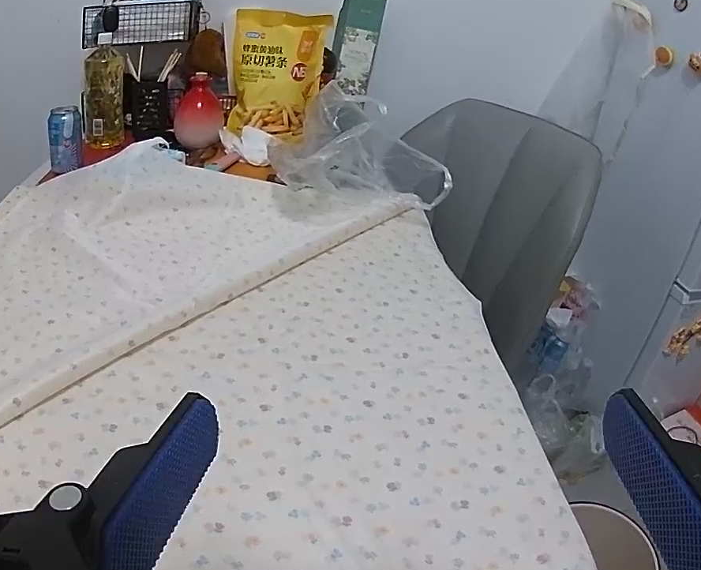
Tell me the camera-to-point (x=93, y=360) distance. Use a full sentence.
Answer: Along the camera's viewing axis, point (x=93, y=360) is 38.5 cm out.
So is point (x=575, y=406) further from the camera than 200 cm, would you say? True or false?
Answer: False
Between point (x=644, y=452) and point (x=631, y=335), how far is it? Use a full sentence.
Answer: The 3D distance between point (x=631, y=335) and point (x=644, y=452) comes to 130.0 cm.
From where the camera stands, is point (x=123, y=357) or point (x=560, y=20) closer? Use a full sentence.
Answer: Comparing how far point (x=123, y=357) and point (x=560, y=20) are from the camera, the nearer is point (x=123, y=357).
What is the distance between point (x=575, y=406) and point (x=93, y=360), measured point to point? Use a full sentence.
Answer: The actual distance between point (x=575, y=406) and point (x=93, y=360) is close to 127.8 cm.
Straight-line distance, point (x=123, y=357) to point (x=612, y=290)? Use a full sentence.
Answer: The segment joining point (x=123, y=357) and point (x=612, y=290) has a length of 126.8 cm.
